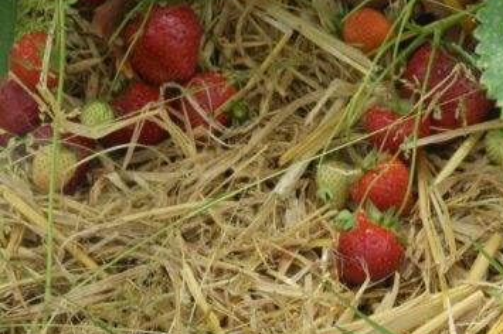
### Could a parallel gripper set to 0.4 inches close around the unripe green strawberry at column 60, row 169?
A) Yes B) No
B)

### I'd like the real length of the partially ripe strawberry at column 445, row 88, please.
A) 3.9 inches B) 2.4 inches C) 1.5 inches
C)

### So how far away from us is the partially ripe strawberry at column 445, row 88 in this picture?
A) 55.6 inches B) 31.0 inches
B)

